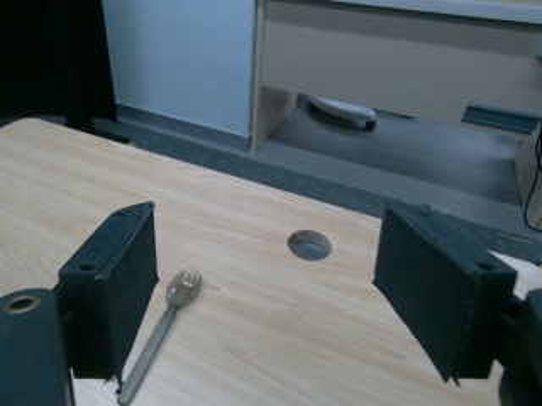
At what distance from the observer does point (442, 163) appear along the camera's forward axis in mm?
1759

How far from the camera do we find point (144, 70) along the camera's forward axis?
1715 mm

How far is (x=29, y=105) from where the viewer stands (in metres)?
1.518

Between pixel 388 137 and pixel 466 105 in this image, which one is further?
pixel 388 137

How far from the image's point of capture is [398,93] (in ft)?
4.477

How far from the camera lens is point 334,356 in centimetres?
31.7

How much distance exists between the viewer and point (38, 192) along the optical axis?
455 mm

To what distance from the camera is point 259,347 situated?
31.6 centimetres

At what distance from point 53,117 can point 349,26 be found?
1.328 metres

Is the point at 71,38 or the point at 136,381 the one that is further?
the point at 71,38

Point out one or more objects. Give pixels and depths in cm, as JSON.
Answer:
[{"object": "fork", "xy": [161, 330], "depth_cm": 31.7}]

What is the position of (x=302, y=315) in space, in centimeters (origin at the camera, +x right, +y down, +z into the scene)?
(2.8, 10.5, 34.7)

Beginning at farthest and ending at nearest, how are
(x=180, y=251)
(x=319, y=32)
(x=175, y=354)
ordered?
(x=319, y=32) > (x=180, y=251) > (x=175, y=354)

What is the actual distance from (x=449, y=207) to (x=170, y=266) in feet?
4.528

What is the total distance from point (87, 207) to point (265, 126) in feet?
4.609

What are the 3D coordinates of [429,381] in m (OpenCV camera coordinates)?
(0.127, 0.144, 0.308)

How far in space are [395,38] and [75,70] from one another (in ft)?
4.196

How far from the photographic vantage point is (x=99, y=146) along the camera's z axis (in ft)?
1.819
